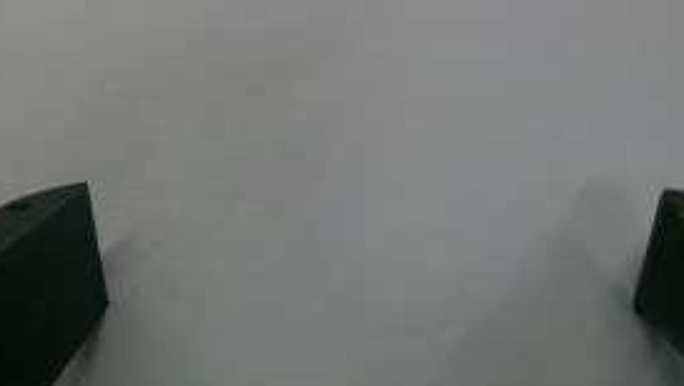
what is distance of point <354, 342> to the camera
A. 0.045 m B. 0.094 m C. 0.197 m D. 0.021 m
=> B. 0.094 m
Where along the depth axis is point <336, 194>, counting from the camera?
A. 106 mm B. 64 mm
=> A. 106 mm
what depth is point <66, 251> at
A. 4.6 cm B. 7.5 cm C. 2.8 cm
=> B. 7.5 cm
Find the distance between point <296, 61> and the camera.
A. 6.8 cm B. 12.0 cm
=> B. 12.0 cm
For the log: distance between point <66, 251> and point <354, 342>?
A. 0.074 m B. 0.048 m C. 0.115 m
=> B. 0.048 m
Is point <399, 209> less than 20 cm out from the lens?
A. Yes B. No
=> A. Yes
